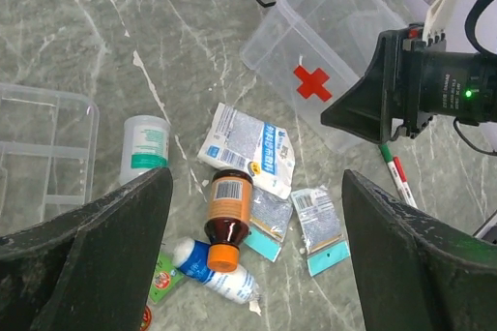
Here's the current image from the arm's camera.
Question: If I want to set a napkin beside the green packet at (167, 275) on the side away from the red cross label at (313, 81), which side of the green packet at (167, 275) is that in the image, left or right?
Answer: left

Question: If the red cross label at (313, 81) were slid straight toward the green packet at (167, 275), would it move right or left across the image?
Answer: left

Question: If the photo is revealed on screen with an upward wipe, which of the red cross label at (313, 81) or the green packet at (167, 275) shows up first?
Answer: the green packet

